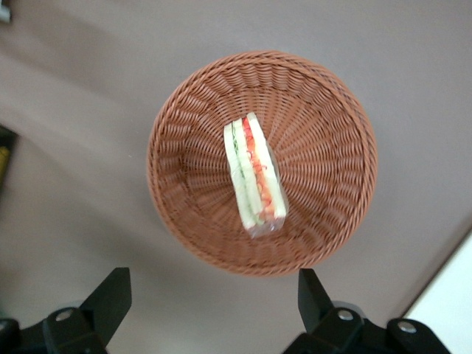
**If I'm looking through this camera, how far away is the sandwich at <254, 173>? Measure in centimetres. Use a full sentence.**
From the lens, the sandwich at <254, 173> is about 32.6 centimetres away.

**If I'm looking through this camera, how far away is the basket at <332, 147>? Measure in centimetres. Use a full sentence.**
From the lens, the basket at <332, 147> is about 39.0 centimetres away.

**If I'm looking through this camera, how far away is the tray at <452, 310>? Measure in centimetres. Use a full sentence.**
From the lens, the tray at <452, 310> is about 44.2 centimetres away.

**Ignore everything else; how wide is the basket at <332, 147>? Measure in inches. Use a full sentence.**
From the image, the width of the basket at <332, 147> is estimated at 11.3 inches.

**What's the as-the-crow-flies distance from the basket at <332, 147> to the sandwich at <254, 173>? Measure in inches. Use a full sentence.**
The 3D distance between the basket at <332, 147> and the sandwich at <254, 173> comes to 5.3 inches.

